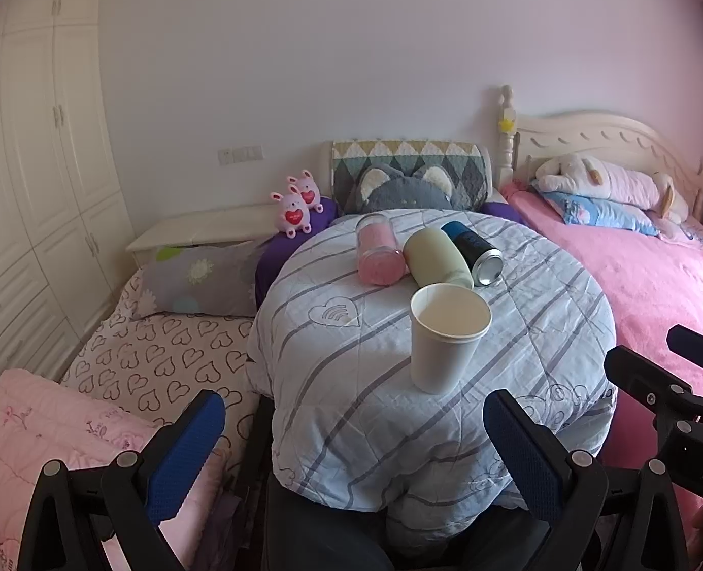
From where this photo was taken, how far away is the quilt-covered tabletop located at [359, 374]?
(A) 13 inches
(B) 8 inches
A
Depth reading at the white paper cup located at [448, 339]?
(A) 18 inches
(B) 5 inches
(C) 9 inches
C
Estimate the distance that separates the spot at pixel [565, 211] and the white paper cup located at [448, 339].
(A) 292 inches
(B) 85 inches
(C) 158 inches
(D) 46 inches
D
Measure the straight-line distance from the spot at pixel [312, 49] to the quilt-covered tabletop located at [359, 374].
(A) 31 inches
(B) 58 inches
B
